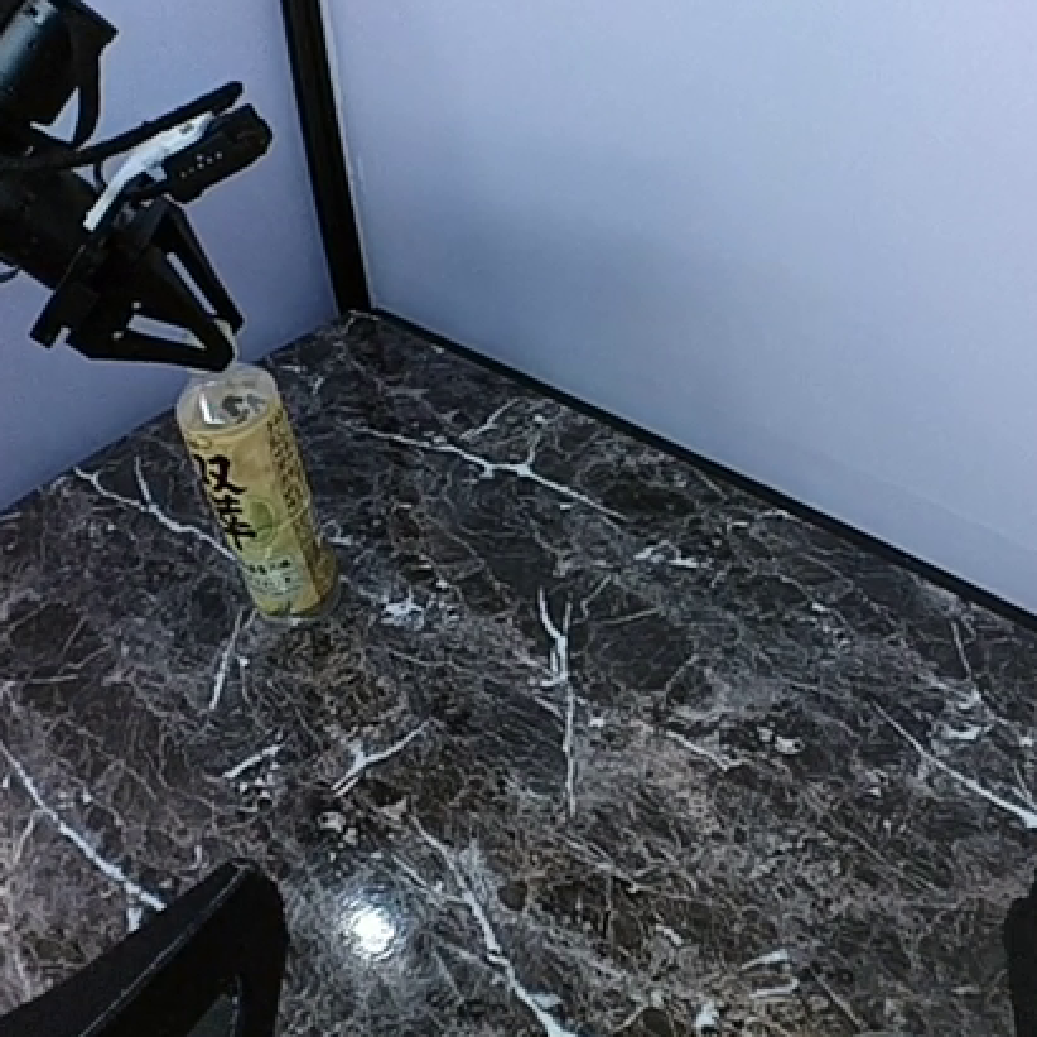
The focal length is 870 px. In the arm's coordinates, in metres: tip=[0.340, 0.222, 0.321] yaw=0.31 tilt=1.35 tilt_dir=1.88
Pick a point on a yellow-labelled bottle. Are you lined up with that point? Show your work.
Yellow-labelled bottle: at (230, 410)
Where the gripper would land if it went straight down: below the picture
Error right in the picture ~ -0.234 m
Error up in the picture ~ 0.328 m
Picture right, in the arm's axes = (cos(yaw), sin(yaw)) = (cos(0.31), sin(0.31)) = (0.952, 0.305)
Picture up, in the arm's axes = (-sin(yaw), cos(yaw)) = (-0.305, 0.952)
Move = error right * picture right + error up * picture up = -0.234 * (0.952, 0.305) + 0.328 * (-0.305, 0.952) = (-0.323, 0.241) m
Target = tip + move = (0.340, 0.222) + (-0.323, 0.241) = (0.017, 0.463) m
Length of the move = sqrt((-0.323)**2 + 0.241**2) = 0.403 m
Lined up (within 0.02 m)? 0.403 >= 0.02, so no
